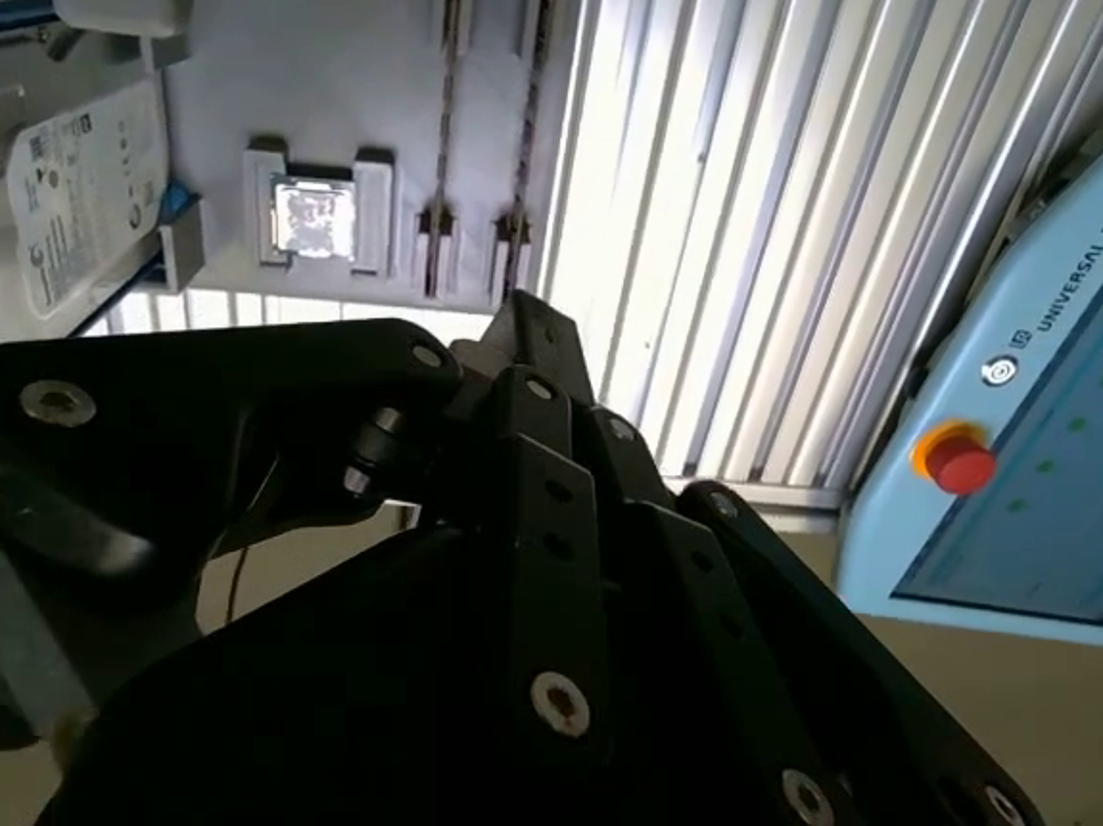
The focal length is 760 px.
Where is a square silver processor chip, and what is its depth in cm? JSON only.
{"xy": [313, 209], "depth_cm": 33.7}
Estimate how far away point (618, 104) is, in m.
0.334
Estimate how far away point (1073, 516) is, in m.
0.424
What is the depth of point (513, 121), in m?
0.330
